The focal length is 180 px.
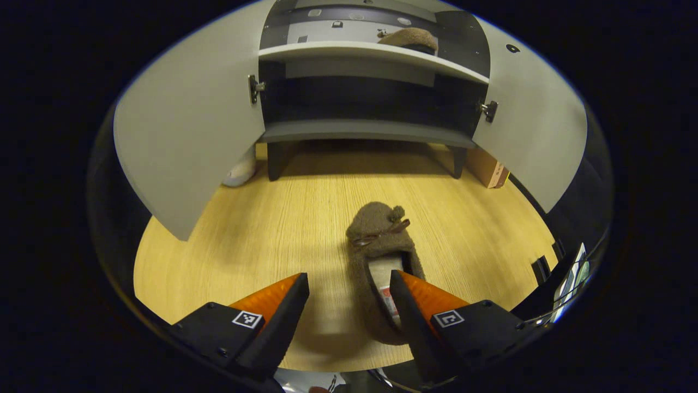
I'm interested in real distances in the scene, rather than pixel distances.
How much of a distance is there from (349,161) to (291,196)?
19.0cm

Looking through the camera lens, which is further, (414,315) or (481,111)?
(481,111)

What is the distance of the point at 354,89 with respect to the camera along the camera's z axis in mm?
442

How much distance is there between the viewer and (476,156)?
1.367 feet

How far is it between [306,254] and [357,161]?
296 mm

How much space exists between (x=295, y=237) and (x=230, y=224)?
5.36 inches

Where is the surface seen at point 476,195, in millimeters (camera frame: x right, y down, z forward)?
(337, -20, 370)

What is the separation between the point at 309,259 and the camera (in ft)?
0.767

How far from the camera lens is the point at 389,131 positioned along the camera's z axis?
0.998 ft

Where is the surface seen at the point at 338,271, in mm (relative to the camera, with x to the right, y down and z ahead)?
(-15, 110, 227)

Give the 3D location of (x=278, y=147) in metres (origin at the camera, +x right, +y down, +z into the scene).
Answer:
(-0.154, -0.136, 0.343)

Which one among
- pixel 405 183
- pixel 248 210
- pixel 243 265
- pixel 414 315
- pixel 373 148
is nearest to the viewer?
pixel 414 315

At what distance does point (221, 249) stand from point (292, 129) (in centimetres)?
27.7

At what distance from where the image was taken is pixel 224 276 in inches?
7.60

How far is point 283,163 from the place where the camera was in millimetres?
410

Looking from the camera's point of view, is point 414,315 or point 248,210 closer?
point 414,315

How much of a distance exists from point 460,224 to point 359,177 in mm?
250

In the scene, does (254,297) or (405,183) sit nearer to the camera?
(254,297)

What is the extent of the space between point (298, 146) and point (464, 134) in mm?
475

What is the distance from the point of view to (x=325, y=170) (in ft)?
1.304

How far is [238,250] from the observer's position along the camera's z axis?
0.230m

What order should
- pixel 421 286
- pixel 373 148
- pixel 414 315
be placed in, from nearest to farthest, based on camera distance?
pixel 414 315
pixel 421 286
pixel 373 148

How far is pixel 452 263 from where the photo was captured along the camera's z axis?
9.37 inches
